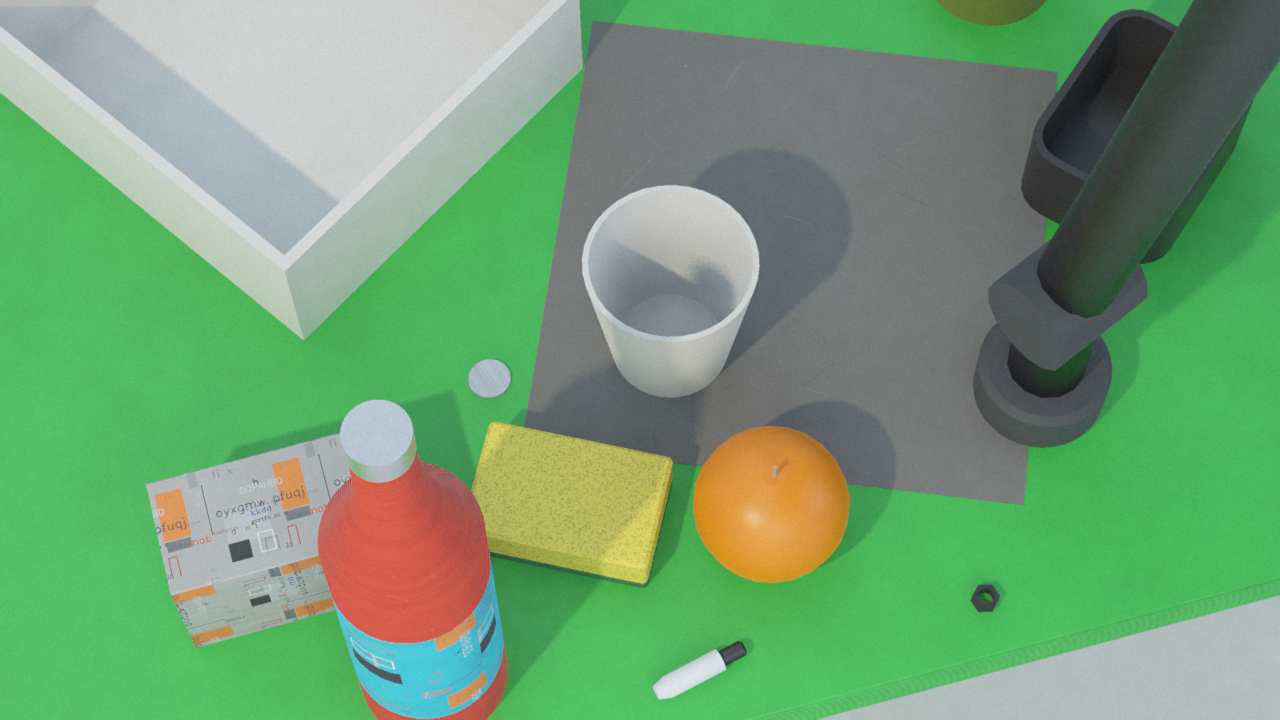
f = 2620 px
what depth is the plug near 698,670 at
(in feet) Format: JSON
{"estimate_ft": 4.4}

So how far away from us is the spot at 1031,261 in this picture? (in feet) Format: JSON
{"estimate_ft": 4.3}

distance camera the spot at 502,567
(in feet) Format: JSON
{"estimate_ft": 4.5}

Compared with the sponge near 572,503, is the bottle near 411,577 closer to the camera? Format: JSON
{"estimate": true}

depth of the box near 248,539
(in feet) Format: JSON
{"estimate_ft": 4.2}

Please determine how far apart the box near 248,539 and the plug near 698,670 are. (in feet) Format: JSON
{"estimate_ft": 0.8}

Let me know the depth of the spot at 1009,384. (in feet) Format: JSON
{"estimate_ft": 4.5}

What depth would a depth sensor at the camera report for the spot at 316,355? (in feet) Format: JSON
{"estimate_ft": 4.7}

